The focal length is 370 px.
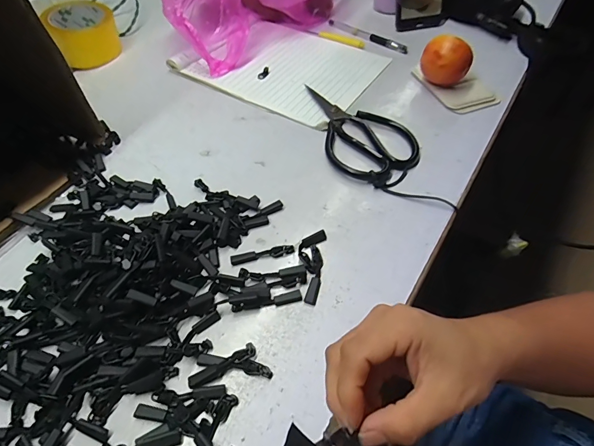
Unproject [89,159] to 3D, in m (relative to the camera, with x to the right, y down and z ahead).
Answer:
(-0.241, -0.074, 0.408)

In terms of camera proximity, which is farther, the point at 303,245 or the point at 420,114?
the point at 420,114

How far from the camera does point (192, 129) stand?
1.476ft

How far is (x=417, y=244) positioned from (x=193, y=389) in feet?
0.745

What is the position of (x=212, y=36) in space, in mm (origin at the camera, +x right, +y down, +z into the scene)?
(-123, -271, 513)

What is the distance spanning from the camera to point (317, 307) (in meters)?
0.310

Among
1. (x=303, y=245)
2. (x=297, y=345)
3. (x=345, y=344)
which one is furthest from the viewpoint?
(x=303, y=245)

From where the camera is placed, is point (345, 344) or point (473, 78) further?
point (473, 78)

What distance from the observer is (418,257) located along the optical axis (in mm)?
337

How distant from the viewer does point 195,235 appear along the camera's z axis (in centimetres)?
34.4

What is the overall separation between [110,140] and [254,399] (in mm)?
353

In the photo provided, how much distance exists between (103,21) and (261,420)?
0.594m

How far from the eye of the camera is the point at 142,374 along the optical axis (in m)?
0.272

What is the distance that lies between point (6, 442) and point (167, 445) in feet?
0.373

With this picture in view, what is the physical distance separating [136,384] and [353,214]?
237 millimetres

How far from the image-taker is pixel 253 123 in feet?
1.497

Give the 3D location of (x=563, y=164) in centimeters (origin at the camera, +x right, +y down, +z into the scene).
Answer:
(127.7, -28.2, 180.7)

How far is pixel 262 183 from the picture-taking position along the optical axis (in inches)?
15.46

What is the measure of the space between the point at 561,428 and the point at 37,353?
0.437m

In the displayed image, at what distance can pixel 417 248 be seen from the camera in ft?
1.125

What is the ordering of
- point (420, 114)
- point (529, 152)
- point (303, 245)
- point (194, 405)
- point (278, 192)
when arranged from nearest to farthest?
point (194, 405), point (303, 245), point (278, 192), point (420, 114), point (529, 152)

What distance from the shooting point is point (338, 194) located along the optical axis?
0.384 meters

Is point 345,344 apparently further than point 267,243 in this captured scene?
No
